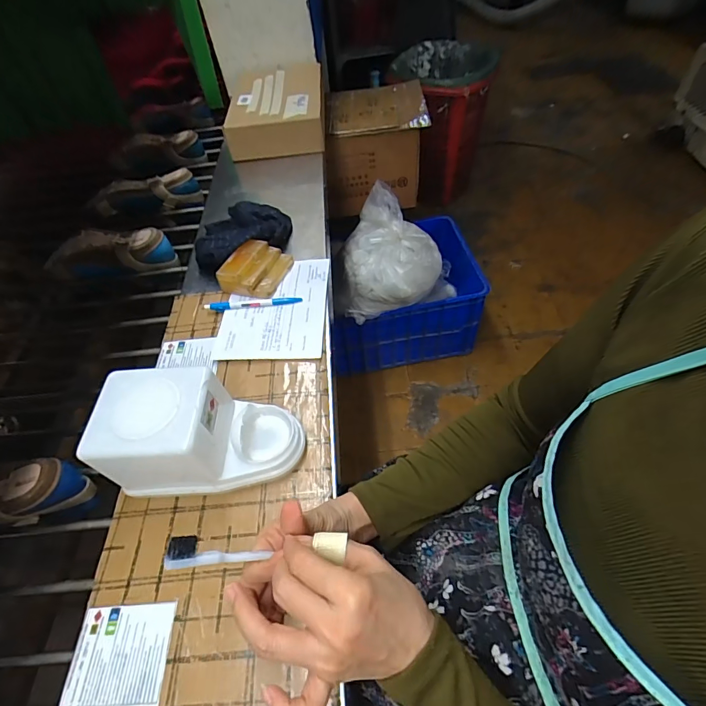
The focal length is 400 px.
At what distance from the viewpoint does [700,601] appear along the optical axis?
0.175 meters

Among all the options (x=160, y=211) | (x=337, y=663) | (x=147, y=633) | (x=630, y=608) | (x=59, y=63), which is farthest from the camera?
(x=59, y=63)

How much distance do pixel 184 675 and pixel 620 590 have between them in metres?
0.343

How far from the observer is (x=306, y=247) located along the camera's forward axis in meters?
0.695

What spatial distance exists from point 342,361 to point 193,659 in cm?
104.7

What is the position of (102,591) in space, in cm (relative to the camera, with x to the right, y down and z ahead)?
(-23.9, 22.8, 38.4)

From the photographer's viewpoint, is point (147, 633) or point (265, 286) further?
point (265, 286)

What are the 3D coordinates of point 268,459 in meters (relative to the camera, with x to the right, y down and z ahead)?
(-0.088, 0.111, 0.417)

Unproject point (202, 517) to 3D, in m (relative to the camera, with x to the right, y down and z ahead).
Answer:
(-0.157, 0.172, 0.419)

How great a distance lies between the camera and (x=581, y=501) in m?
0.253

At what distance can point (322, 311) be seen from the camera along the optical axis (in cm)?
58.6

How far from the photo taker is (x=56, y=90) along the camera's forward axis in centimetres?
107.2

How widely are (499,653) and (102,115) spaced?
1.437 meters

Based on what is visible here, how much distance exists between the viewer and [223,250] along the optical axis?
643mm

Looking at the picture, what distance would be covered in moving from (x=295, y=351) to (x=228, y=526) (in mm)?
224

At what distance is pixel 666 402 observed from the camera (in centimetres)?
21.2

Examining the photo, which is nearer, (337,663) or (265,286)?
(337,663)

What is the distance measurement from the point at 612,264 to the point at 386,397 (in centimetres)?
122.1

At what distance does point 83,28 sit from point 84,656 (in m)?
1.332

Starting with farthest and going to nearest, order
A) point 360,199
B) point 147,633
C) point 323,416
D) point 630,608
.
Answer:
1. point 360,199
2. point 323,416
3. point 147,633
4. point 630,608

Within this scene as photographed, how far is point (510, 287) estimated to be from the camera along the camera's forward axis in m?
1.708

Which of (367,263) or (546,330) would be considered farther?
(546,330)

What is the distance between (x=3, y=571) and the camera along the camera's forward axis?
0.714 meters
